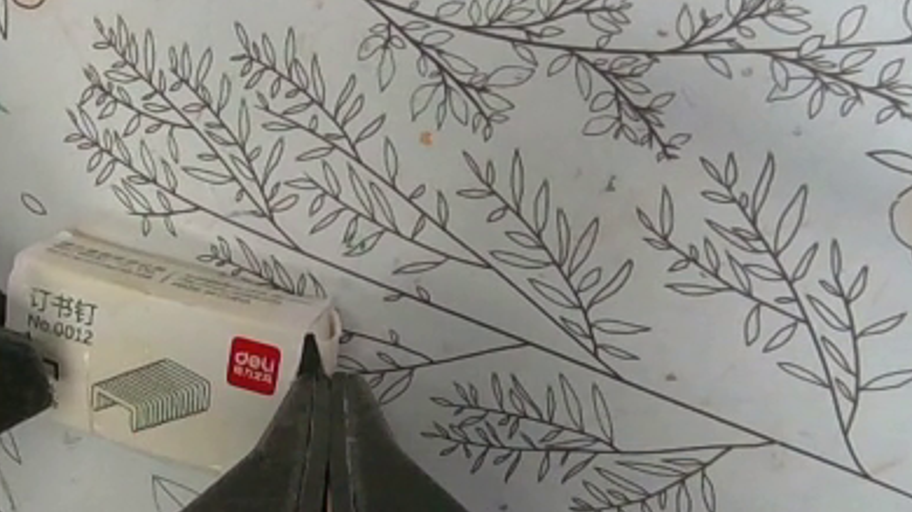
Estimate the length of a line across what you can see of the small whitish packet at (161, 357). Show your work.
Physical size ≈ 3.2 cm
Edge pixels: (138, 447), (187, 264)
Size in the image = sqrt((187 - 138)^2 + (447 - 264)^2) = 189 px
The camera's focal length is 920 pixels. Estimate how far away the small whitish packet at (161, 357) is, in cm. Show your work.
Distance from the camera = focal length * physical size / size in the image = 920 * 3.2 / 189 = 15.6 cm
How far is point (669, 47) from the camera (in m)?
0.134
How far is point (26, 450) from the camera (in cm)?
18.9
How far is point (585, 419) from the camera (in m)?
0.149
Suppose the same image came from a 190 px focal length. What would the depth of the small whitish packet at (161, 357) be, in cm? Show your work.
Distance from the camera = focal length * physical size / size in the image = 190 * 3.2 / 189 = 3.2 cm
